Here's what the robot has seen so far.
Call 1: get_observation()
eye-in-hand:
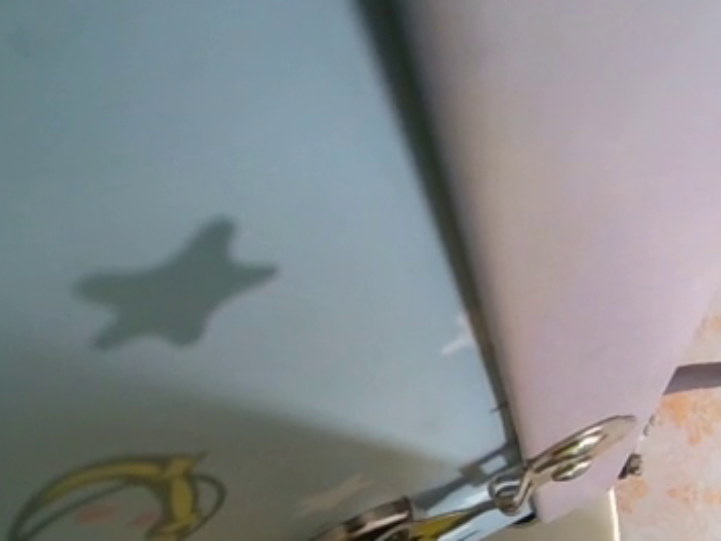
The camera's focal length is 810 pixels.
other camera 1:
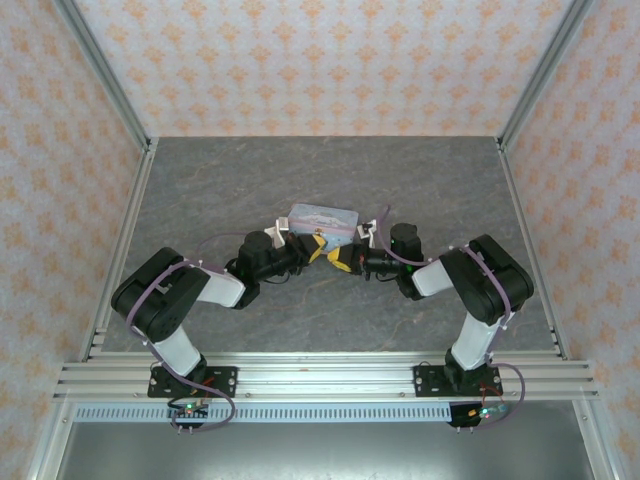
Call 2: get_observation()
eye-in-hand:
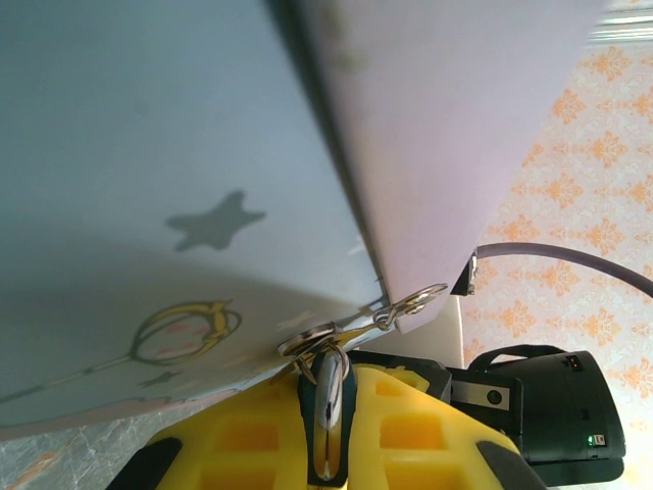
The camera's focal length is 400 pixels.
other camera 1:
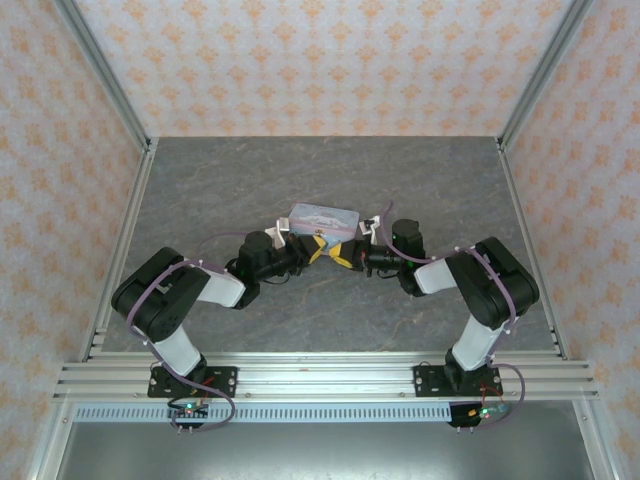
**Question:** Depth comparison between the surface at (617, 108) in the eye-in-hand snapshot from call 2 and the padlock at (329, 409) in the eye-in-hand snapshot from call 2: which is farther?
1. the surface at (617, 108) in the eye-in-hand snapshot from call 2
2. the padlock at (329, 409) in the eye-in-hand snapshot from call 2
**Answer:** 1

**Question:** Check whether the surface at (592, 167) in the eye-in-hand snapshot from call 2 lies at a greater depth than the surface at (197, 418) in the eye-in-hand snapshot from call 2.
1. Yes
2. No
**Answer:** 1

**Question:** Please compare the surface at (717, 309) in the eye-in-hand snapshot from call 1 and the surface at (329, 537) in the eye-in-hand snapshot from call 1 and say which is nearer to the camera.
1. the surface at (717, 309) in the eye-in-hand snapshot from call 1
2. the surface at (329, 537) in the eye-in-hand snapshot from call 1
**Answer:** 2

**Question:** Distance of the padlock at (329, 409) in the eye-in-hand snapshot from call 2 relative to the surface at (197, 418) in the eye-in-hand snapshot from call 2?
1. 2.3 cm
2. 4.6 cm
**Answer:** 1

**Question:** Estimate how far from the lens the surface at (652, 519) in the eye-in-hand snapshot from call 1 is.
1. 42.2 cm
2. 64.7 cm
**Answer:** 2

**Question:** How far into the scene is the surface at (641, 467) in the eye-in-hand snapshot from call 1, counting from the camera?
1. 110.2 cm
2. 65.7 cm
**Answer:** 2

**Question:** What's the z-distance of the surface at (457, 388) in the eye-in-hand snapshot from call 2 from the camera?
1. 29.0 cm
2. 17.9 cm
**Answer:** 2

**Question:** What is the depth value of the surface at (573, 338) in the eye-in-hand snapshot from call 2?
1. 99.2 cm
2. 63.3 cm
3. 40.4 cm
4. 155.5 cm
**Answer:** 2

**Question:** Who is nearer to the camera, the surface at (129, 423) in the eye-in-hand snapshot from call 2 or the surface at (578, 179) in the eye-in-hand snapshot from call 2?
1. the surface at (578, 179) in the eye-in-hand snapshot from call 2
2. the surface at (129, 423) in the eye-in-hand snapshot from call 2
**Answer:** 2

